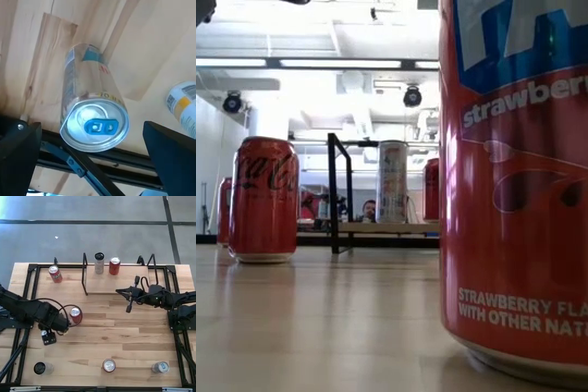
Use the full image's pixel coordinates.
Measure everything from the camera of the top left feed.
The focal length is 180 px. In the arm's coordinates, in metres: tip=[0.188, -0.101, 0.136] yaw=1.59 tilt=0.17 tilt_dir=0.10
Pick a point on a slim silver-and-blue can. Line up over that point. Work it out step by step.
Slim silver-and-blue can: pixel (85, 76)
Spot straight below the gripper: (91, 113)
Error right in the picture: about -0.004 m
Error up in the picture: about 0.016 m
Picture right, in the arm's axes = (cos(yaw), sin(yaw)) = (cos(1.59), sin(1.59)) = (-0.019, 1.000)
Picture up, in the arm's axes = (-sin(yaw), cos(yaw)) = (-1.000, -0.019)
Move = error right * picture right + error up * picture up = -0.004 * (-0.019, 1.000) + 0.016 * (-1.000, -0.019) = (-0.016, -0.004) m
New position = tip + move = (0.188, -0.101) + (-0.016, -0.004) = (0.172, -0.105) m
Length of the move = sqrt((-0.016)^2 + (-0.004)^2) = 0.016 m
Lined up before moving (within 0.02 m)? 0.016 < 0.02, so yes
